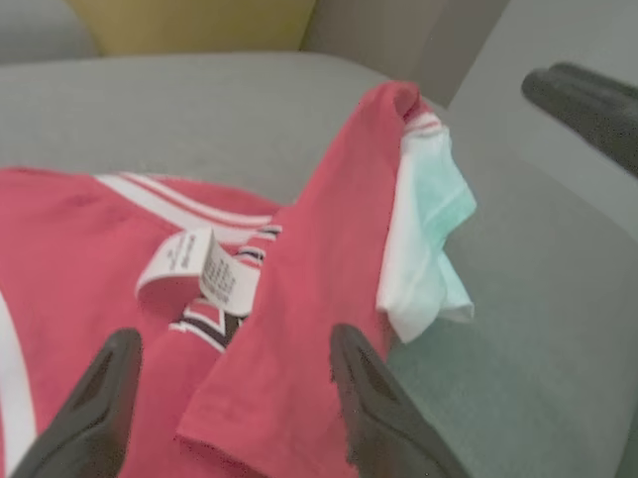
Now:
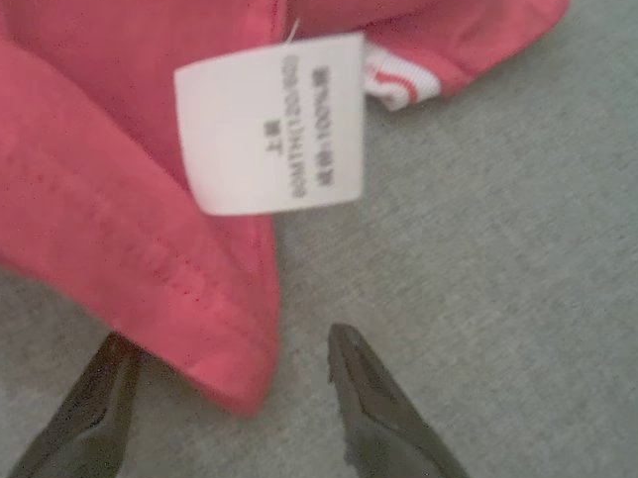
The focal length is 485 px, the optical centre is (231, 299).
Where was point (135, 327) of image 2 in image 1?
moved
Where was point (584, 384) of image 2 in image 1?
out of view
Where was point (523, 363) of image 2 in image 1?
out of view
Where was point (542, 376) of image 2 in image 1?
out of view
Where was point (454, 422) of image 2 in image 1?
out of view
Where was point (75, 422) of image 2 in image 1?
on the gripper
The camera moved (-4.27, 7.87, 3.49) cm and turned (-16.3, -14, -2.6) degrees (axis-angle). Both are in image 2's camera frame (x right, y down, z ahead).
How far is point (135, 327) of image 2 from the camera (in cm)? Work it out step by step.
Same point in image 1: it moved, so can't triangulate
Depth by eye ≈ 8.4 cm
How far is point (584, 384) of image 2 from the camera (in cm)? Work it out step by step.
Same point in image 1: out of view, so can't triangulate
Depth by eye ≈ 13.1 cm
